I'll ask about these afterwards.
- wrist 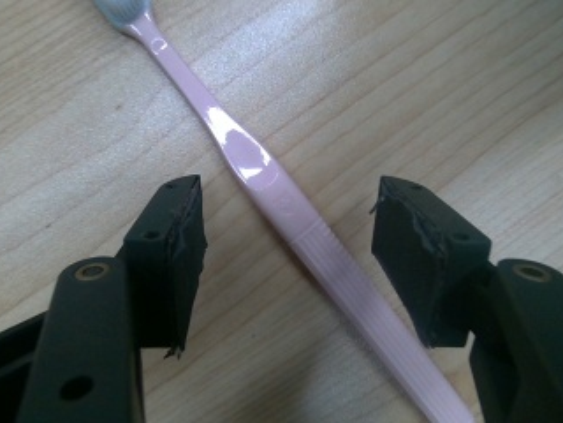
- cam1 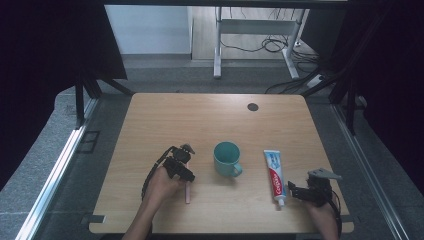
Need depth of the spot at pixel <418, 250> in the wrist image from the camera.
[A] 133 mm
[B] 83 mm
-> [B] 83 mm
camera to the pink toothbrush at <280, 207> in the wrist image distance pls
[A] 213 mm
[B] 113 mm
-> [B] 113 mm
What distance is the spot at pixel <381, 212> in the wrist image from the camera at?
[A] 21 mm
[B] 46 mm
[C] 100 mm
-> [C] 100 mm
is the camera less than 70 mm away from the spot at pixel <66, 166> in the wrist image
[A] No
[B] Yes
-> [A] No
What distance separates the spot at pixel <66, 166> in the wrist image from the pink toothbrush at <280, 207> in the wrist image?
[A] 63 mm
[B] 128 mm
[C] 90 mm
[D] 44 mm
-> [A] 63 mm
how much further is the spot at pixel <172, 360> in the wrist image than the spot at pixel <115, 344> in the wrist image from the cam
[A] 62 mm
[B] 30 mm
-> [A] 62 mm
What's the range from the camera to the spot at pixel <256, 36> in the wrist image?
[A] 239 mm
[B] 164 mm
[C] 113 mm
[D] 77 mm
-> [C] 113 mm
